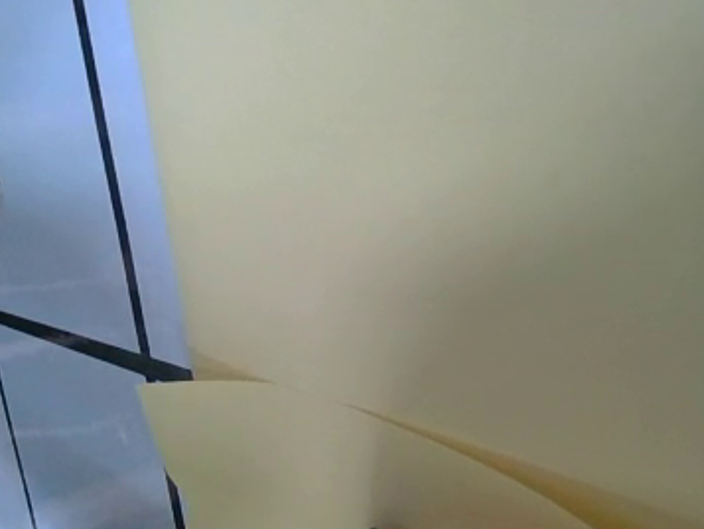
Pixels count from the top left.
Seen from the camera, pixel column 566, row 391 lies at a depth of 7cm.
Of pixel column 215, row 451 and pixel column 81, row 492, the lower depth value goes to pixel column 215, row 451.
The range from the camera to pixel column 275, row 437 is 10cm.
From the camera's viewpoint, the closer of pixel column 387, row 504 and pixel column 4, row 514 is pixel column 387, row 504.
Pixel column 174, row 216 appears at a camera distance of 12cm.
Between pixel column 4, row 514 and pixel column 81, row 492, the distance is 9cm.
